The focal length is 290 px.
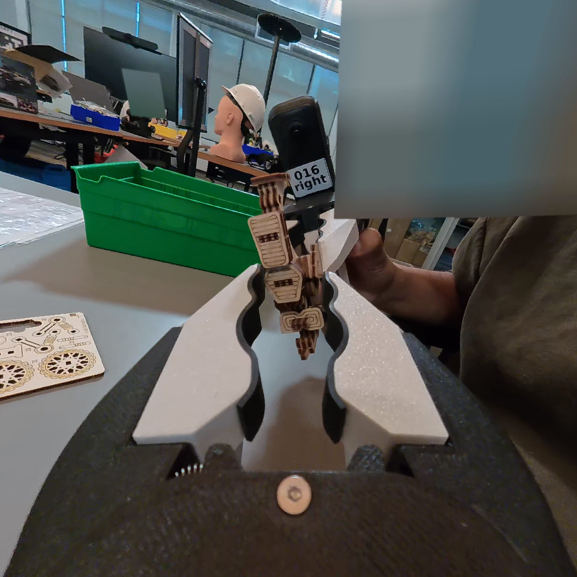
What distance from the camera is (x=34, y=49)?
1.899 metres

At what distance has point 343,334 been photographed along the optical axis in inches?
3.77

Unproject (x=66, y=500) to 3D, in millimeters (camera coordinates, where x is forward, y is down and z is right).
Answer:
(53, 39, -40)

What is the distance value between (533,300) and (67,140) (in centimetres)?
296.7

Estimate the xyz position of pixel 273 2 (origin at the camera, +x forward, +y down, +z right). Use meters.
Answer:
(4.218, -4.000, -0.195)

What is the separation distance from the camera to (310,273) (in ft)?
0.473

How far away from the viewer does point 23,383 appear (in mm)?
199

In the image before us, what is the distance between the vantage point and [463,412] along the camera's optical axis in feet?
0.216

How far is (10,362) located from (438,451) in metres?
0.278

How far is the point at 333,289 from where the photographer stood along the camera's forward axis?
118 millimetres

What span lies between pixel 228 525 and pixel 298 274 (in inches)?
3.99

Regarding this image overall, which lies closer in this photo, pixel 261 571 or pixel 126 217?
pixel 261 571

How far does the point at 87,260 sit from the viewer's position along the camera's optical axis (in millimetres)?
381

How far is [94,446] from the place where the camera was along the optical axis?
0.061 meters

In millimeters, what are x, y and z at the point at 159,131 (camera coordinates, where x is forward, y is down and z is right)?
(3571, -1856, -1524)

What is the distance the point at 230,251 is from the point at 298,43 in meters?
6.231

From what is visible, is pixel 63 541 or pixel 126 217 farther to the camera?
pixel 126 217

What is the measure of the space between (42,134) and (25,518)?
274.7cm

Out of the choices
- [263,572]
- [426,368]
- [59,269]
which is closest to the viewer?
[263,572]

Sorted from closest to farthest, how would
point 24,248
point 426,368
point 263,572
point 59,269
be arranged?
1. point 263,572
2. point 426,368
3. point 59,269
4. point 24,248

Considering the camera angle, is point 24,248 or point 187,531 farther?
point 24,248

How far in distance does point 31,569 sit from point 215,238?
398 mm

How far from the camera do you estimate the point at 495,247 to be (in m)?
0.282
